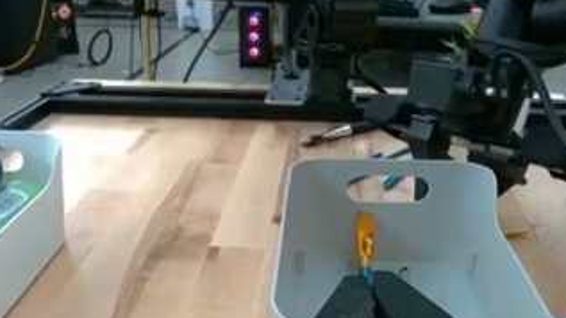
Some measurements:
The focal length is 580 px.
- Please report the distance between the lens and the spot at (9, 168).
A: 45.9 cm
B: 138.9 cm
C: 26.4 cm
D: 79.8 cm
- A
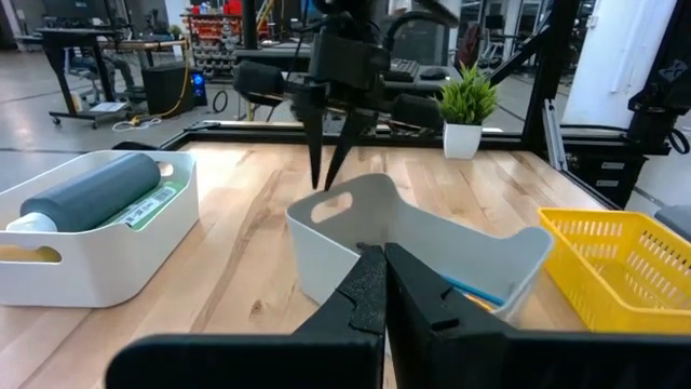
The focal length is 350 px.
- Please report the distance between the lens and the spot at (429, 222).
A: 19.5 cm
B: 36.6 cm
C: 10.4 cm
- B
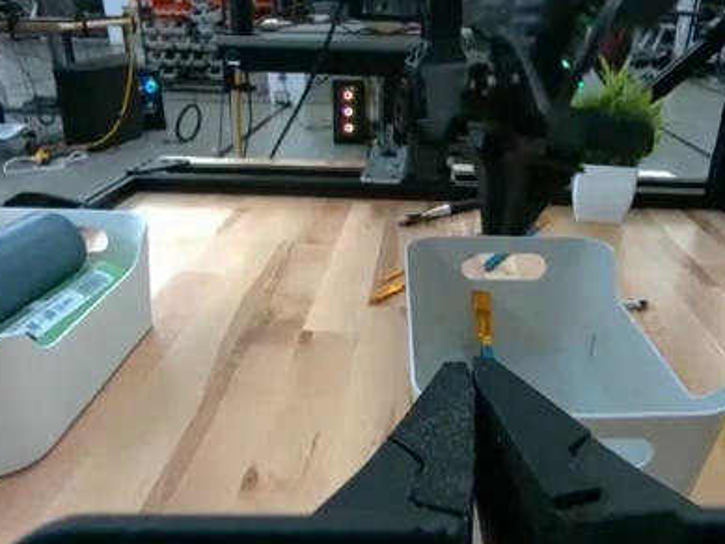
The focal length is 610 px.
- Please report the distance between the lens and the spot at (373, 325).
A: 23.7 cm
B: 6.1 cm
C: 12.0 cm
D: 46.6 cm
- D
